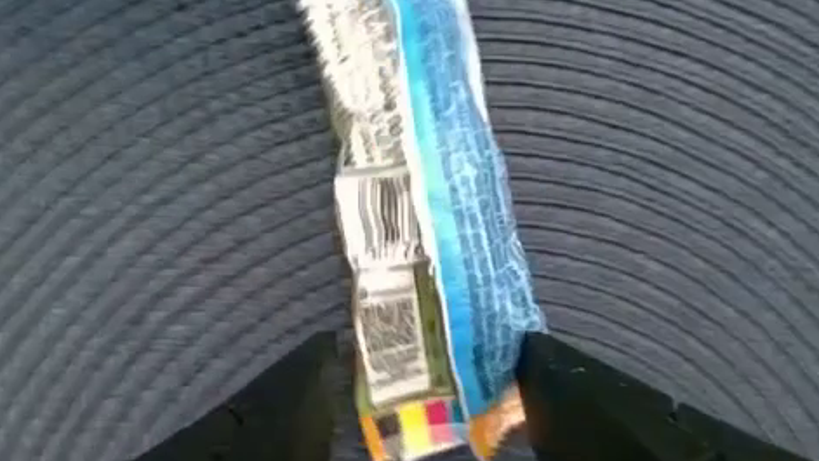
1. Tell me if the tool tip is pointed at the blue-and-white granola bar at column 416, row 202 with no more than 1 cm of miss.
no
